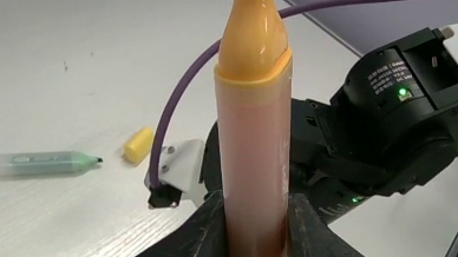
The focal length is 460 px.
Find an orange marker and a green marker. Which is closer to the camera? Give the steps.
Orange marker: at (253, 72), depth ≈ 10.0 cm
Green marker: at (40, 162), depth ≈ 45.9 cm
Comparison: 10.0 < 45.9
Closer: orange marker
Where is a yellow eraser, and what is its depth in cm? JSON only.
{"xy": [137, 146], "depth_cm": 51.0}
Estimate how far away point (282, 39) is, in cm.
10.3
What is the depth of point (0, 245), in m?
0.403
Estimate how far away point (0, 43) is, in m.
0.557
